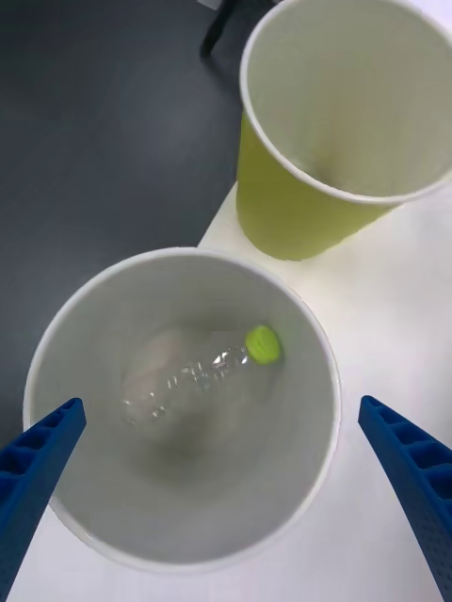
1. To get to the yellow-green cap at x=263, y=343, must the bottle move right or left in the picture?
Right.
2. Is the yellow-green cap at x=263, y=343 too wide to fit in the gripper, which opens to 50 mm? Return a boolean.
False
